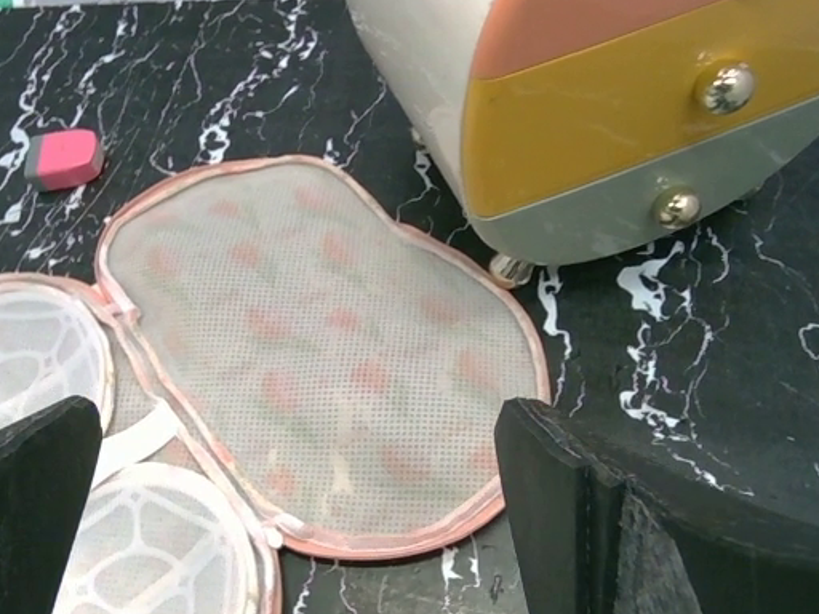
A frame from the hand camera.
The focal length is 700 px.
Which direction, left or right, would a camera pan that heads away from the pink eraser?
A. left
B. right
B

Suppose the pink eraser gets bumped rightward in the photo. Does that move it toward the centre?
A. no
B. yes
B

